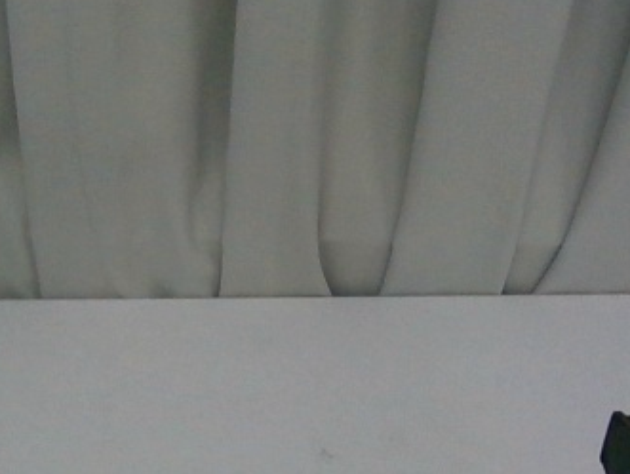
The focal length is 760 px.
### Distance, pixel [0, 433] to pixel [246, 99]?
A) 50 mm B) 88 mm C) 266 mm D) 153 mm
C

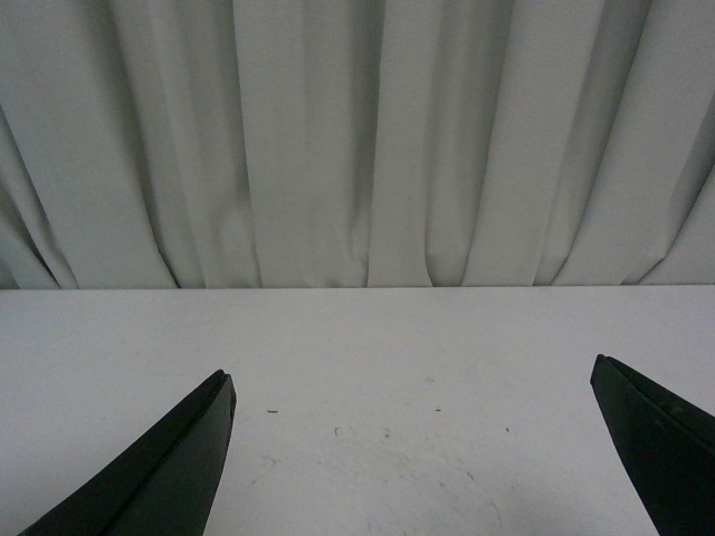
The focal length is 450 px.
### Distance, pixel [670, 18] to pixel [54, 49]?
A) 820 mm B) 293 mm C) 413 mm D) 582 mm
D

